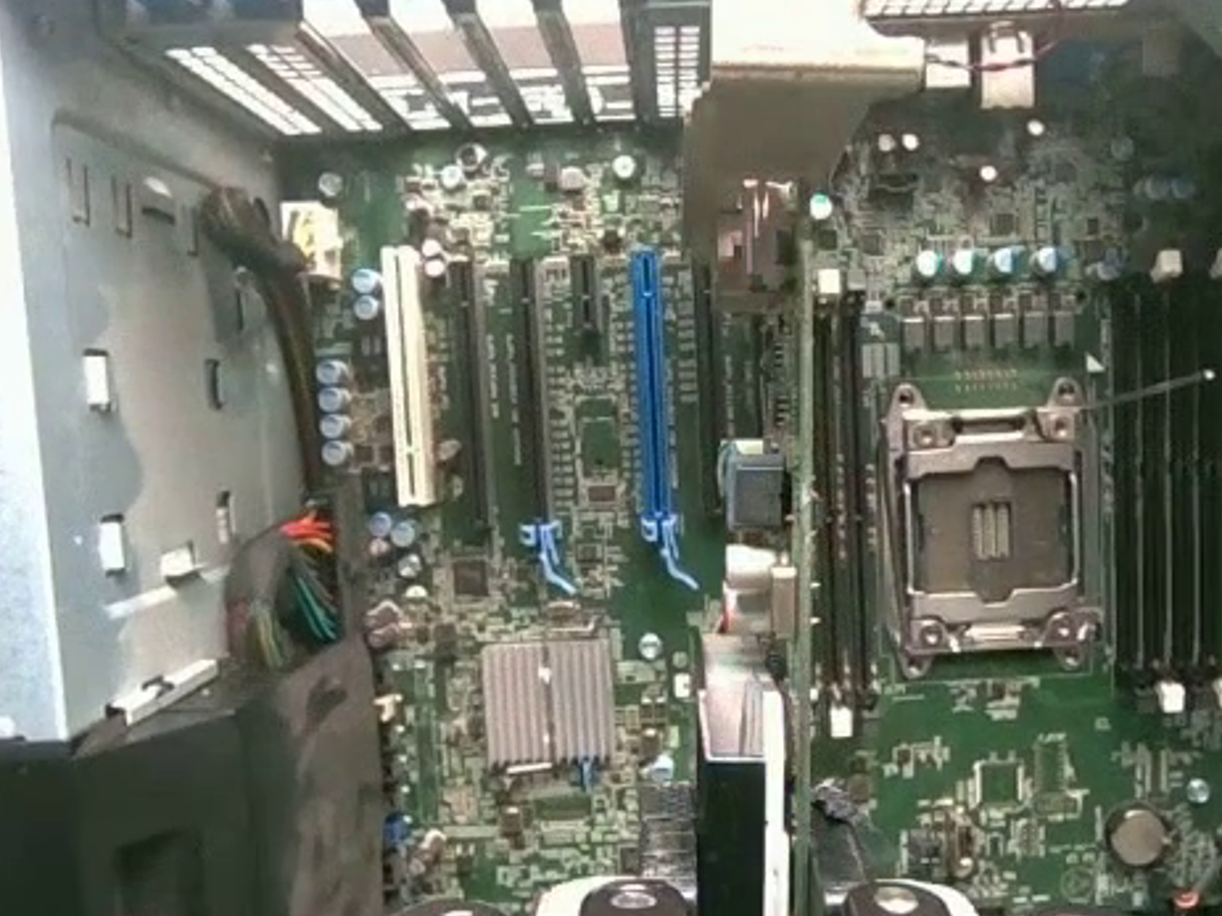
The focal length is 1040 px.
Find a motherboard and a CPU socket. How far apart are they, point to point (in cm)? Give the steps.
Motherboard: pixel (574, 436), depth ≈ 36.0 cm
CPU socket: pixel (991, 529), depth ≈ 36.3 cm
Difference across the image ≈ 14.9 cm
Depth difference = 36.3 - 36.0 = 0.3 cm
Distance = √(difference across the image² + depth difference²) = √(14.9² + 0.3²) = 14.9 cm
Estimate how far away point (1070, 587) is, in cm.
36.2
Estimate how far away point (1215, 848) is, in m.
0.377
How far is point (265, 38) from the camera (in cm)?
25.2
